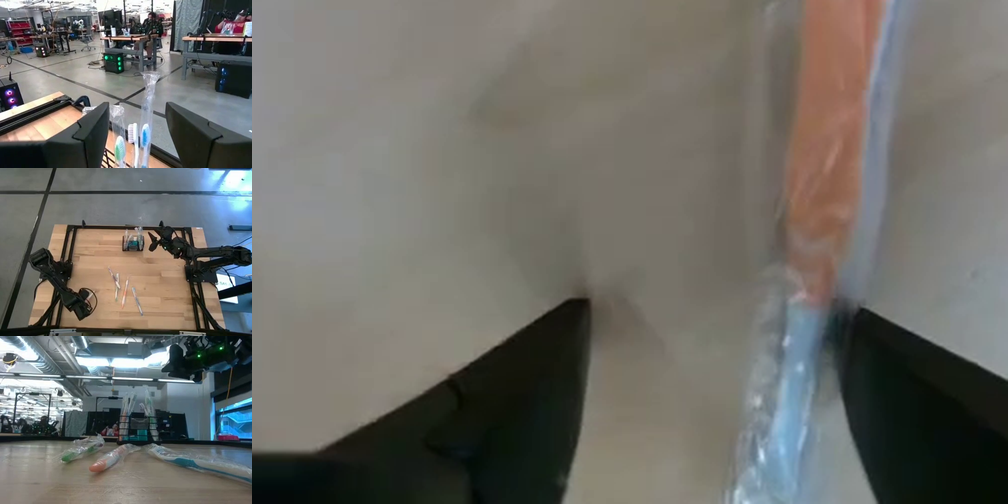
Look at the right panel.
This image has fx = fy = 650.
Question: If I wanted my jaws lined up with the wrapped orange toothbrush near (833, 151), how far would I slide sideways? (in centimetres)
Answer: For the wrapped orange toothbrush near (833, 151): 1.5 centimetres right.

